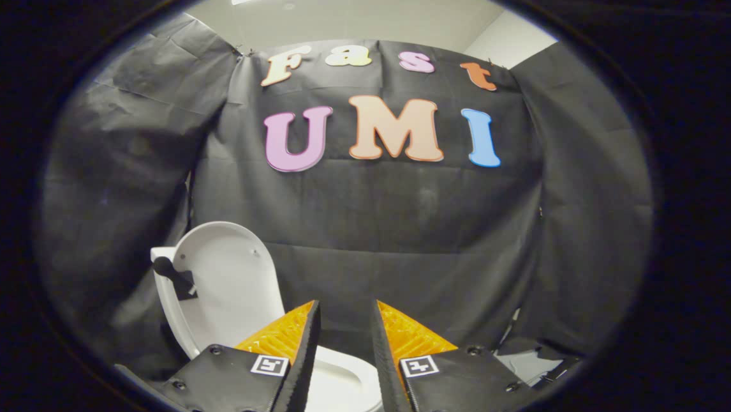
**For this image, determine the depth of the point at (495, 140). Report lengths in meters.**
roughly 0.756 m

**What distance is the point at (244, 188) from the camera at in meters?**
roughly 0.767 m

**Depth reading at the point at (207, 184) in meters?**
roughly 0.728 m

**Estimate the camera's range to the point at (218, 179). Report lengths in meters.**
roughly 0.743 m

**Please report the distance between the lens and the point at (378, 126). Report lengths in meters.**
roughly 0.737 m

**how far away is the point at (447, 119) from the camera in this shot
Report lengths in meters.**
roughly 0.754 m

